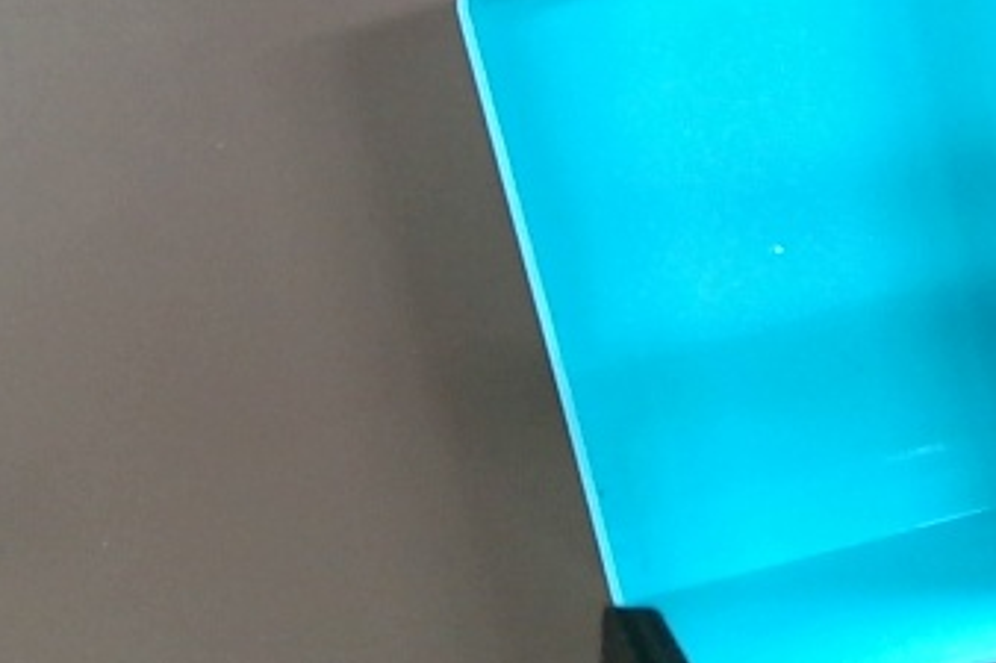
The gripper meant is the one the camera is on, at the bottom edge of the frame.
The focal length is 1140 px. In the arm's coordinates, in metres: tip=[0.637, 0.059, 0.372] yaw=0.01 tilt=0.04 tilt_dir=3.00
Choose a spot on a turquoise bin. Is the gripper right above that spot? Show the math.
Turquoise bin: pixel (826, 131)
Going straight down, the gripper lands at: (354, 256)
Error right in the image ≈ 0.218 m
Error up in the image ≈ 0.058 m
Image right, in the arm's axes = (cos(yaw), sin(yaw)) = (cos(0.01), sin(0.01)) = (1.000, 0.010)
Image up, in the arm's axes = (-sin(yaw), cos(yaw)) = (-0.010, 1.000)
Move = error right * image right + error up * image up = 0.218 * (1.000, 0.010) + 0.058 * (-0.010, 1.000) = (0.217, 0.060) m
Goal = tip + move = (0.637, 0.059) + (0.217, 0.060) = (0.854, 0.119) m
Distance to move = sqrt(0.217^2 + 0.060^2) = 0.225 m
Lined up (within 0.02 m)? 0.225 >= 0.02, so no
